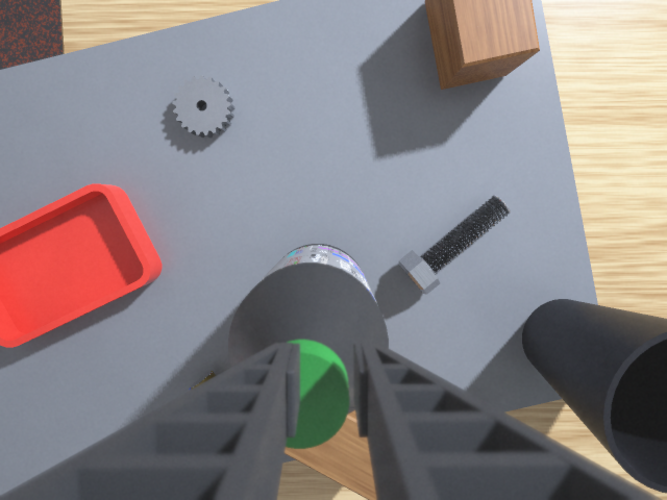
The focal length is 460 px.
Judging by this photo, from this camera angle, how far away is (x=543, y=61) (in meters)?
0.29

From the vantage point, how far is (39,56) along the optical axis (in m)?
0.90

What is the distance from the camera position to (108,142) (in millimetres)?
298

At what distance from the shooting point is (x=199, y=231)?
30.4 centimetres

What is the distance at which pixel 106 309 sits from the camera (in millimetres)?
309

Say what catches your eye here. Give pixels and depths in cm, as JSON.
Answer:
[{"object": "tray", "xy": [71, 261], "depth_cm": 30.3}, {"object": "gear", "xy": [195, 102], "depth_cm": 28.5}, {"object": "bottle", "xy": [318, 318], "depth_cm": 16.3}, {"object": "cup", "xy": [593, 371], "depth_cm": 21.3}, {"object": "block", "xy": [480, 39], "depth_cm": 24.4}, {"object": "bolt", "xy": [452, 244], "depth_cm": 28.8}]

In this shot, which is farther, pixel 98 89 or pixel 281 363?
pixel 98 89

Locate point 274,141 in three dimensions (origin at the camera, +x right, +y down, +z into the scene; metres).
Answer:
(-0.038, -0.071, 0.298)

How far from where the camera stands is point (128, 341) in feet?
1.02

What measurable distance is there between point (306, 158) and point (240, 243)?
0.07 meters

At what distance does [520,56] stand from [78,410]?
1.177 ft

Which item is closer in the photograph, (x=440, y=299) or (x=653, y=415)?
(x=653, y=415)

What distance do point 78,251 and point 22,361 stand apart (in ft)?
0.29

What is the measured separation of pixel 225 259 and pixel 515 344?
205 mm

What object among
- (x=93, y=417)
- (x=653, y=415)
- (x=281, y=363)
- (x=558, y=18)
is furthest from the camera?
(x=93, y=417)

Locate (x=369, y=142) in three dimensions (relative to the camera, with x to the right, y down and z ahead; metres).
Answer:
(0.023, -0.070, 0.299)

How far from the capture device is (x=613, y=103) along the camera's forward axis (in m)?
0.30

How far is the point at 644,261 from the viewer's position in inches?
12.11
